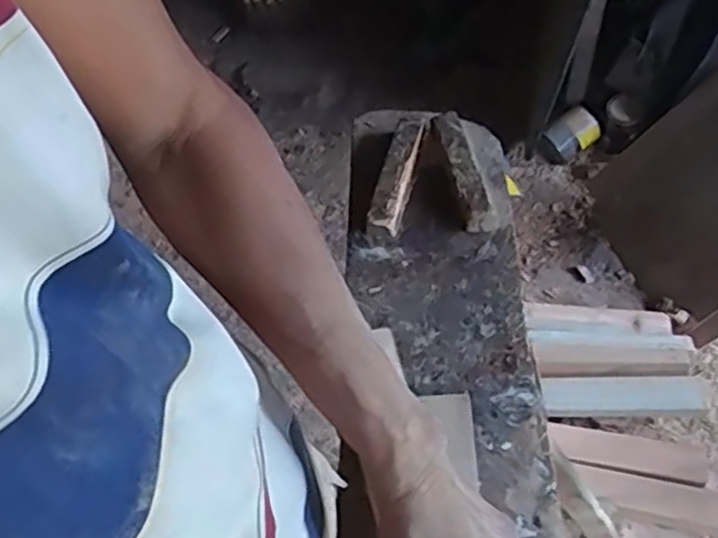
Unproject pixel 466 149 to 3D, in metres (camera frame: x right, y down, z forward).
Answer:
(0.141, -0.158, 0.932)

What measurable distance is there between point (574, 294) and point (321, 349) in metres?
1.226

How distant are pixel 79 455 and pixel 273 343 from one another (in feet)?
0.692

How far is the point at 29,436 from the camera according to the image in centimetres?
23.3

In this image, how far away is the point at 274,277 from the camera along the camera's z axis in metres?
0.436

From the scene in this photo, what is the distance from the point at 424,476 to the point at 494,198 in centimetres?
51.1

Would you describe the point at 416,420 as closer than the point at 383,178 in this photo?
Yes

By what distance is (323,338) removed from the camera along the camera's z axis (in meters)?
0.442

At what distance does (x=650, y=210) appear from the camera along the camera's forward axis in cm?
166.3

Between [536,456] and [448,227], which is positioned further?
[448,227]

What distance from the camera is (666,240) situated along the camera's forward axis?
1.597 m

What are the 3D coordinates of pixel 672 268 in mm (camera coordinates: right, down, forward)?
(683, -2, 1559)

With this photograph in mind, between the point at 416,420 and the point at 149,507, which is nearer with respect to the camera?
the point at 149,507

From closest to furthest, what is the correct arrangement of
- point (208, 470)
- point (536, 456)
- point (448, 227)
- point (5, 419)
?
point (5, 419), point (208, 470), point (536, 456), point (448, 227)

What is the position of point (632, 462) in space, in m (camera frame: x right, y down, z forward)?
(0.499, 0.352, 1.322)

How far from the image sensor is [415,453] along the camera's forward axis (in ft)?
1.532

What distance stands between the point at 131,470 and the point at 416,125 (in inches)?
30.20

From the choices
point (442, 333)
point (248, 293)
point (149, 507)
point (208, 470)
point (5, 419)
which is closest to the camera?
point (5, 419)

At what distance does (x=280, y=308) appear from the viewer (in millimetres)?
438

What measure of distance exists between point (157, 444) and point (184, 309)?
81 millimetres

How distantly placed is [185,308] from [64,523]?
0.422 ft

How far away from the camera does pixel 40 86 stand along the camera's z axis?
8.92 inches

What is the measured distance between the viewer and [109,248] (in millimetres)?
280
